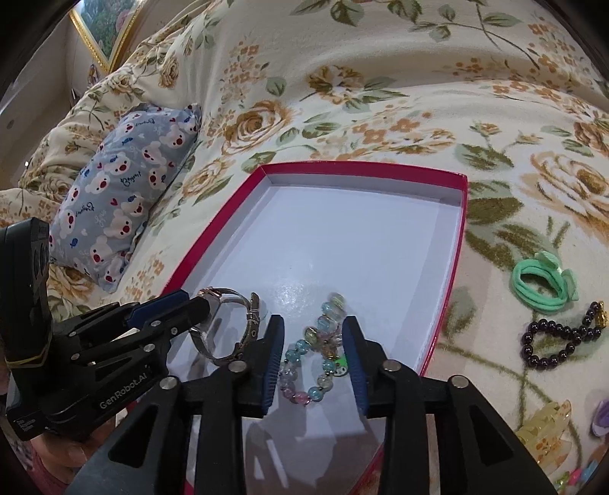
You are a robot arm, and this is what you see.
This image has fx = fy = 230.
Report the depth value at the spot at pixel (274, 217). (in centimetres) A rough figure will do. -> 23 cm.
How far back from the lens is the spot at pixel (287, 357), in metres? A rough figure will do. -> 0.14 m.
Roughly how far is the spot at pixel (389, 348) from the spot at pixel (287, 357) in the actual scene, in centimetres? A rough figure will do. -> 6 cm.
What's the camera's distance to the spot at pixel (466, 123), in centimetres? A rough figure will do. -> 20 cm.
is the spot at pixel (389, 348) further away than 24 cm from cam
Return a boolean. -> False
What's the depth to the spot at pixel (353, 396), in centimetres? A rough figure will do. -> 11 cm.
